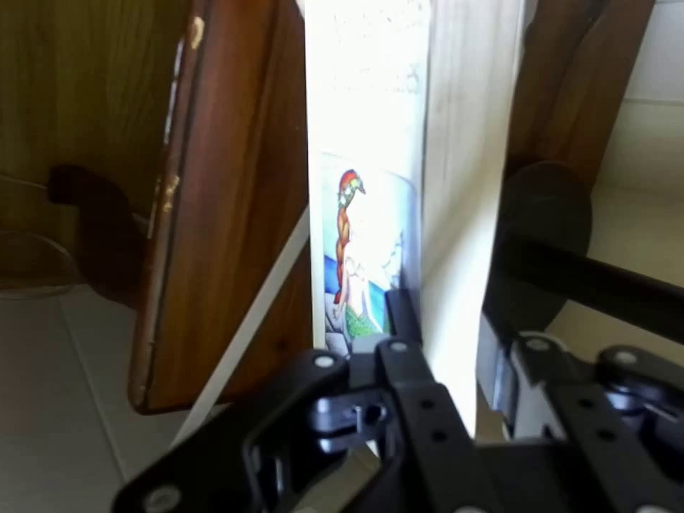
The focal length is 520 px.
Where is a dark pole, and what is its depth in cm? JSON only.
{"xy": [644, 299], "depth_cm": 31.1}
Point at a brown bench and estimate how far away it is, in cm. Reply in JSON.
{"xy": [231, 214], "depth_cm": 27.8}
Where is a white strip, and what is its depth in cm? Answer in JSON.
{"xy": [252, 314], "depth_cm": 30.0}
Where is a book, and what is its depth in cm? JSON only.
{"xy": [366, 221], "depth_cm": 16.9}
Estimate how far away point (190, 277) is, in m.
0.28
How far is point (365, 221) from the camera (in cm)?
17.0
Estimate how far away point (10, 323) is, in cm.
56.9
